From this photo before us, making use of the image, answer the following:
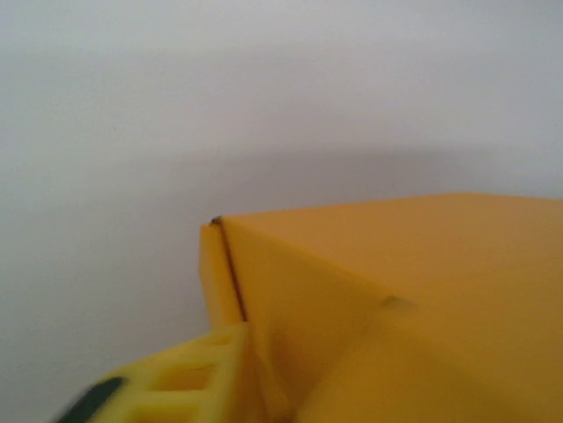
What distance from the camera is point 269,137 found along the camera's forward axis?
21.7cm

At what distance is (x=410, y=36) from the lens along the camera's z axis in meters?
0.288

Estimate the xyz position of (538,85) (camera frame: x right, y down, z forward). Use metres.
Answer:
(0.237, -0.114, 0.311)

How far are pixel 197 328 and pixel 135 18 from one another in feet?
0.651

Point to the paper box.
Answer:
[397,282]

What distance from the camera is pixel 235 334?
3.24 inches

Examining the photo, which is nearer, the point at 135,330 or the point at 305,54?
the point at 135,330

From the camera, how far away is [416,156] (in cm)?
24.3

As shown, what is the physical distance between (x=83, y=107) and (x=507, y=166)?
0.296 metres

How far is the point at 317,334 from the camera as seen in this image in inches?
3.16

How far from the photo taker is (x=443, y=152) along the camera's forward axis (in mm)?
252

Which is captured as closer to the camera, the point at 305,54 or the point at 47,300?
the point at 47,300

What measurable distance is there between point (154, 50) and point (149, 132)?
0.198 ft

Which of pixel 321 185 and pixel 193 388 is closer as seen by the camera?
pixel 193 388

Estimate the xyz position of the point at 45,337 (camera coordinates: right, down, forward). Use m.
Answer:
(-0.103, 0.056, 0.151)

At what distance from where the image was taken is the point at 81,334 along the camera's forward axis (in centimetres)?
15.5

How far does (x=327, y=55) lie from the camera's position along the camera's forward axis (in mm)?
255

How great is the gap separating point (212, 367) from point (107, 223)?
13.0 centimetres
